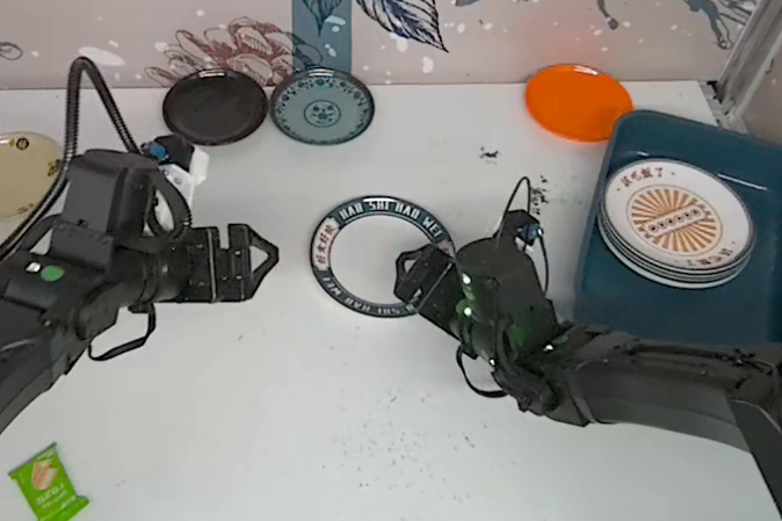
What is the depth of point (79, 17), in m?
1.170
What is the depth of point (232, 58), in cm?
122.9
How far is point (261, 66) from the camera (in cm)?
124.3
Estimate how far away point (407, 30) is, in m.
1.207
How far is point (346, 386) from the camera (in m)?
0.938
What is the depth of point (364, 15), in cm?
118.2
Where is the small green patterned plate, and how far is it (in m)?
(315, 103), 1.211 m
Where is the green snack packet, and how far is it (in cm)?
(43, 477), 86.1 cm
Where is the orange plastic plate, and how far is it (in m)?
(584, 103), 1.205 m
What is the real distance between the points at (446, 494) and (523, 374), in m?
0.226
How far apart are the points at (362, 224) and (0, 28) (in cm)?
58.1
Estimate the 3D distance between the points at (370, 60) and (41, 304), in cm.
77.2
